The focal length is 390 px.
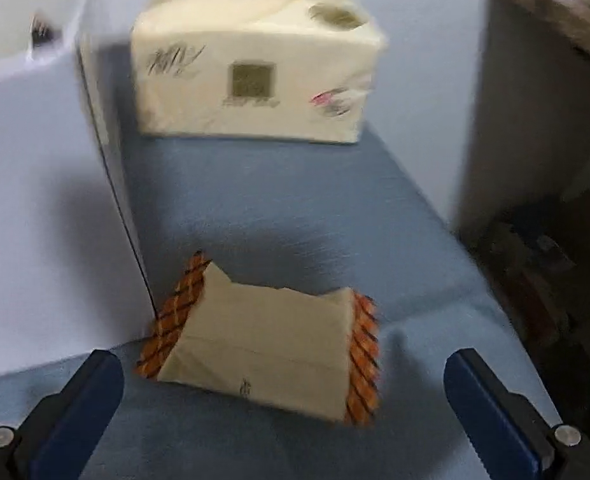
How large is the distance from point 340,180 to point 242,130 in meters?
0.065

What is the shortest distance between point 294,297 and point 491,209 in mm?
832

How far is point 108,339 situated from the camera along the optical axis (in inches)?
5.33

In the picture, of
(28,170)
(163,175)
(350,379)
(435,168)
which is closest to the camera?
(28,170)

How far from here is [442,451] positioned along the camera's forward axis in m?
0.133

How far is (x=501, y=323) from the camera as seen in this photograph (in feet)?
0.576

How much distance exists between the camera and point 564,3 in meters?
0.293

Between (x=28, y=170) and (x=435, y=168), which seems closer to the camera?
(x=28, y=170)

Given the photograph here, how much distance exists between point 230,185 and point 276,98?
0.055 metres

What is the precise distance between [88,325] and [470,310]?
0.554ft

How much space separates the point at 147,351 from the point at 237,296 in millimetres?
40

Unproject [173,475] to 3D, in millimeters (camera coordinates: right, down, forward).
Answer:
(-43, 84, 117)

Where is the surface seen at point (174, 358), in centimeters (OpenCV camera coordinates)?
(-4.2, 4.1, 12.6)

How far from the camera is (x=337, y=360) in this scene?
0.441ft

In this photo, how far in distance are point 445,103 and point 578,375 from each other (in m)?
0.775

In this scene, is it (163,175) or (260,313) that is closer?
(260,313)

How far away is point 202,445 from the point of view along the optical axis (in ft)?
0.412

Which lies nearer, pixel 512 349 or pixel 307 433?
pixel 307 433

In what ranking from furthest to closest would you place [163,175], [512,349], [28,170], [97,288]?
[163,175]
[512,349]
[97,288]
[28,170]

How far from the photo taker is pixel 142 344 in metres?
0.146

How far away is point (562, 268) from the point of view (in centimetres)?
87.7

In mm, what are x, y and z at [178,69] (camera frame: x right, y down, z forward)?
(-61, -90, 186)

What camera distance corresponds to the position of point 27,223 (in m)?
0.079
